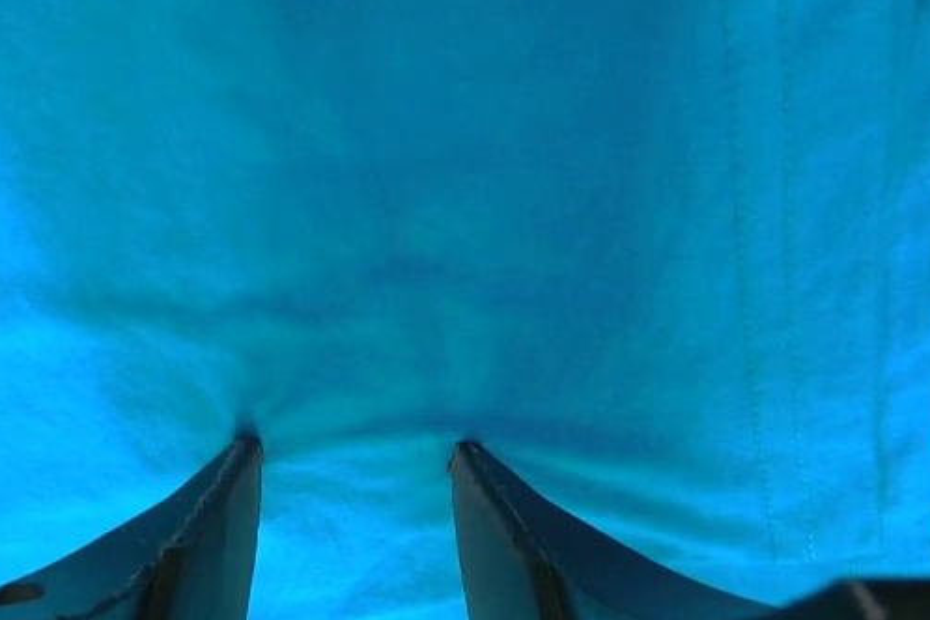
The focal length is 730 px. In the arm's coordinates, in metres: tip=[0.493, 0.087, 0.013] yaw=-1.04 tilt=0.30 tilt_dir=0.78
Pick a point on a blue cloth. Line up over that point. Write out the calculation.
Blue cloth: at (572, 189)
Spot straight below the gripper: (353, 456)
Offset right in the image ≈ 0.036 m
Offset up in the image ≈ 0.057 m
Image right, in the arm's axes = (cos(yaw), sin(yaw)) = (cos(-1.04), sin(-1.04)) = (0.506, -0.862)
Image up, in the arm's axes = (-sin(yaw), cos(yaw)) = (0.862, 0.506)
Move = offset right × image right + offset up × image up = 0.036 × (0.506, -0.862) + 0.057 × (0.862, 0.506) = (0.067, -0.002) m
Goal = tip + move = (0.493, 0.087) + (0.067, -0.002) = (0.560, 0.085) m
Distance to move = √(0.067² + (-0.002)²) = 0.067 m
Already lined up (within 0.02 m)? 0.067 ≥ 0.02, so no
